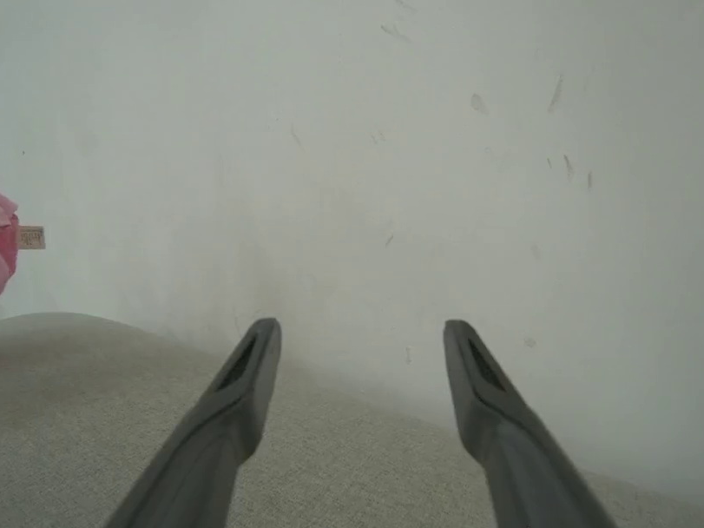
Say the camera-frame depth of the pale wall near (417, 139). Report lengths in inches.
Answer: 16.0
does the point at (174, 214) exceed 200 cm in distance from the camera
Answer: no
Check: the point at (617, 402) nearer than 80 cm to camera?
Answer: yes
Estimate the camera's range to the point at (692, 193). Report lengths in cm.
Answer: 30.7
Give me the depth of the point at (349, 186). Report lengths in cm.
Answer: 45.8
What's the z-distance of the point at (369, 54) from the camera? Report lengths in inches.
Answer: 16.2
